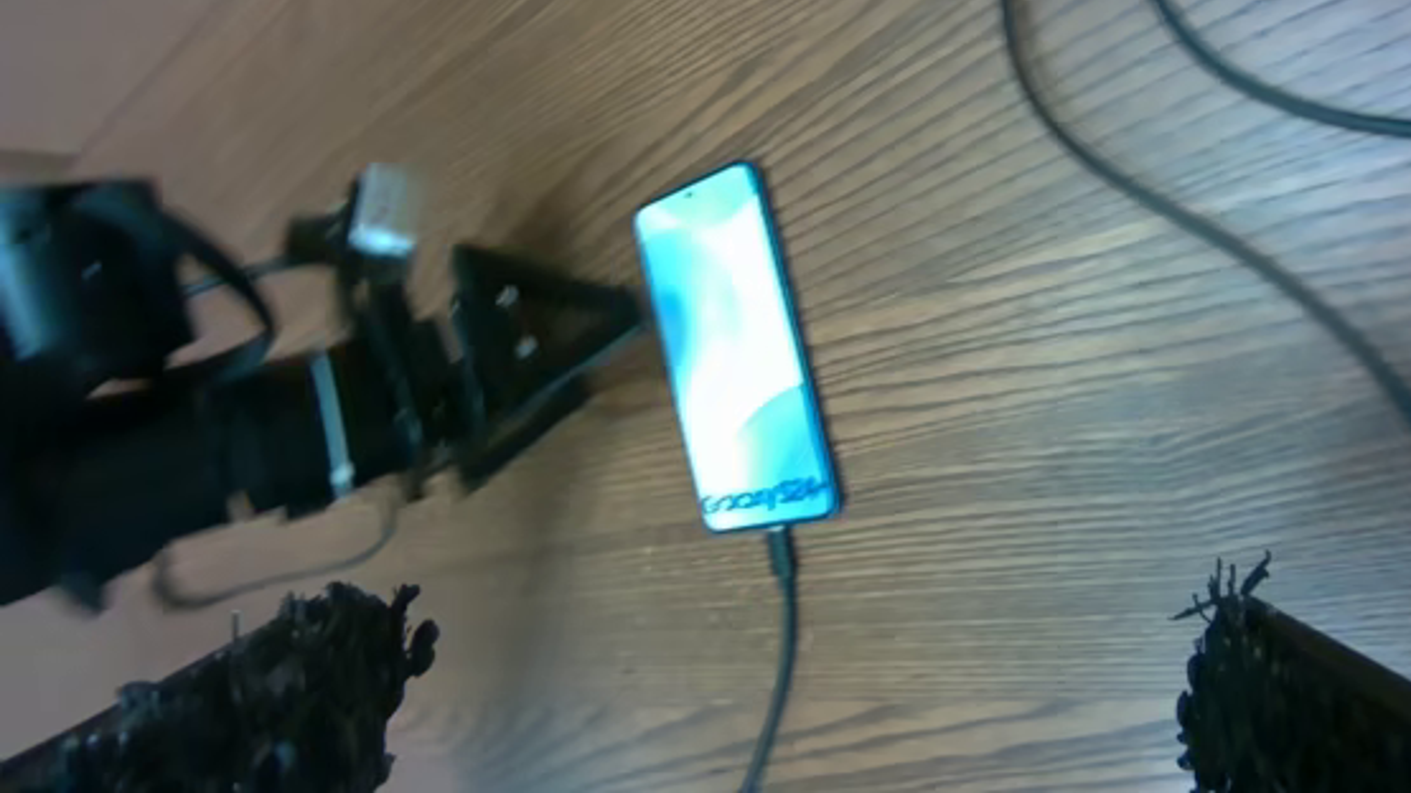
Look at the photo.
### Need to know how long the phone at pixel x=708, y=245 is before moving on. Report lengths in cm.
Around 15.8 cm, longest side.

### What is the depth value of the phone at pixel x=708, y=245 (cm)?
The camera is 37.5 cm from the phone at pixel x=708, y=245.

